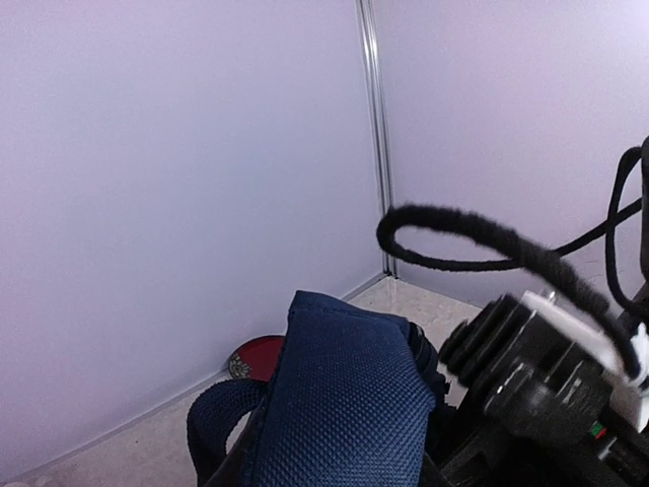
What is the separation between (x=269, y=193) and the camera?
708 millimetres

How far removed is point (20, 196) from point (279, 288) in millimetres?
548

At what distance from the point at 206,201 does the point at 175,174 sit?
78 mm

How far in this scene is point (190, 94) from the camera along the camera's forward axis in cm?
54.4

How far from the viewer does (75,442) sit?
19.29 inches

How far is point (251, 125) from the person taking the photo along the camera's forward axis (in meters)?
0.644

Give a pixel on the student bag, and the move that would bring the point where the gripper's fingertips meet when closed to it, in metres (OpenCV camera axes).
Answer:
[335,406], offset (0.001, -0.018, -0.028)

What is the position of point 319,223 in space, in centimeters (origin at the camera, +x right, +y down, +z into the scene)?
(-1.2, -4.7, 82.5)

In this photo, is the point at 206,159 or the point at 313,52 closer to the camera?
the point at 206,159

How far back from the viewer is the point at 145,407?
1.945 ft

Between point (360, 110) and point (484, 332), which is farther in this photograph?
point (360, 110)

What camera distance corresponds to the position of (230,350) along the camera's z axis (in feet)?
2.360

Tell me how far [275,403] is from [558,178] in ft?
2.419

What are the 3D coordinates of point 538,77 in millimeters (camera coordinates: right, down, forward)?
(415, -324, 559)

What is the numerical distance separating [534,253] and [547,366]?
2.6cm

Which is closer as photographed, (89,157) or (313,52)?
(89,157)

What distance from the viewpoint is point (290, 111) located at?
69.9 cm

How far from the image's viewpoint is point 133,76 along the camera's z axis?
0.467 m
